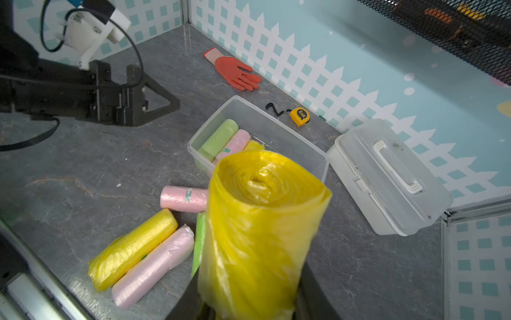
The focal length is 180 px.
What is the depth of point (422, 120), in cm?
52.0
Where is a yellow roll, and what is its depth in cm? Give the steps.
Position in the image: (132, 247)
Edges: (121, 236), (141, 259)
Span in the image = √((141 − 121)² + (259 − 236)²) = 30 px
Physical span ≈ 5.3 cm
Distance from the camera = focal length × physical span ÷ span in the image = 180 × 5.3 ÷ 30 = 31.8 cm
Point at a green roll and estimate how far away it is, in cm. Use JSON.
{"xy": [221, 137], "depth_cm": 45.1}
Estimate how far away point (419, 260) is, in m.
0.48
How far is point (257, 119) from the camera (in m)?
0.49
